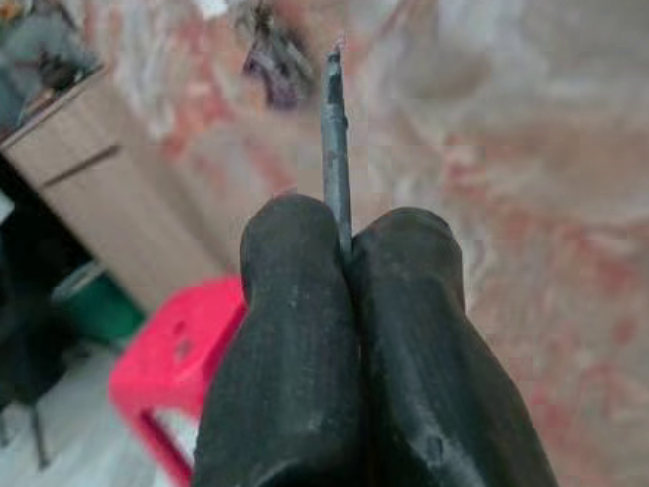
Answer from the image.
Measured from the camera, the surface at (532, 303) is 0.466 m away.
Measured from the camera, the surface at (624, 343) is 0.445 m away.
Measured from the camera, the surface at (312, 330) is 0.063 m away.
